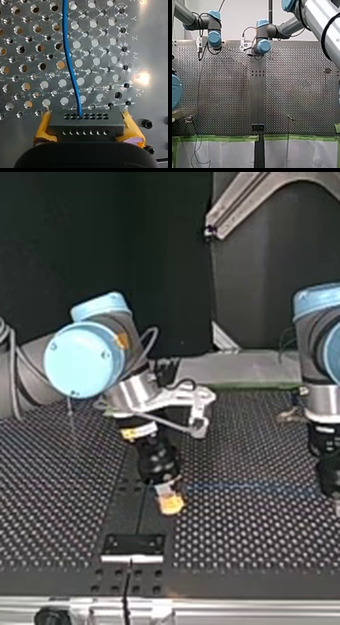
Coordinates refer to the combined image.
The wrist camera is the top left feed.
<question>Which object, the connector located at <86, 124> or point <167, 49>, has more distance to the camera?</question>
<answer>point <167, 49></answer>
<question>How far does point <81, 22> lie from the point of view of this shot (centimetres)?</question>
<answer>22.6 centimetres</answer>
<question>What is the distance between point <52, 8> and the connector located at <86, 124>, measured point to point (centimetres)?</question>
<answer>15.5 centimetres</answer>
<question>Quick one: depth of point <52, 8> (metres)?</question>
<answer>0.224 metres</answer>
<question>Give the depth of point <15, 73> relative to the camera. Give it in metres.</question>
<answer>0.227 metres</answer>
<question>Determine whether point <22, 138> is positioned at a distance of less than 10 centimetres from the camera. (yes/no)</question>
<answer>no</answer>
